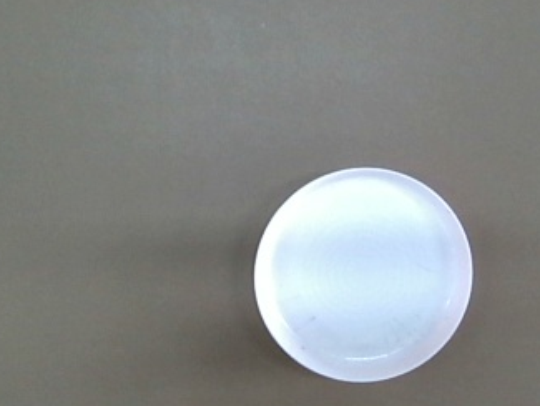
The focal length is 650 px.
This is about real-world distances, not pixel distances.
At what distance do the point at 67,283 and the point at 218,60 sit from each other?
0.231 meters

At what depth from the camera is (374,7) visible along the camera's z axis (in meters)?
0.535

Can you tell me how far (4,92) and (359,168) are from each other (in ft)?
0.987

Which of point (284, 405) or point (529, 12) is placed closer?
point (529, 12)

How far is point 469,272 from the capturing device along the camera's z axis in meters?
0.536

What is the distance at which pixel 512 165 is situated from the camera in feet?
1.791

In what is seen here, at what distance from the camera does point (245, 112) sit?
54.6cm

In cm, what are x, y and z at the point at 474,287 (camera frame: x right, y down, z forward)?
(18.1, 7.4, 55.6)

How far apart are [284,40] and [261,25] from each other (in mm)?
23

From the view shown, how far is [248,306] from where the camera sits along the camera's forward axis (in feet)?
1.844

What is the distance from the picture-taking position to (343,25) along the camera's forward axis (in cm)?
53.7

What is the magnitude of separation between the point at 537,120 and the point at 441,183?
9.8cm

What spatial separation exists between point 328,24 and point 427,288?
240mm

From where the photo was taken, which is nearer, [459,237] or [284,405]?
[459,237]

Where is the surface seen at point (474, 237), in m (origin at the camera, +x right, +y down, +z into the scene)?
(0.179, 0.030, 0.552)

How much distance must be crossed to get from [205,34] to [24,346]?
0.312 m

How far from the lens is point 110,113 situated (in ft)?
1.796

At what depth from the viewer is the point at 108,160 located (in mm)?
551

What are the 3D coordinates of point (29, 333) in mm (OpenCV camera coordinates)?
(-211, 115, 567)

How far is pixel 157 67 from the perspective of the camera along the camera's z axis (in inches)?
21.38
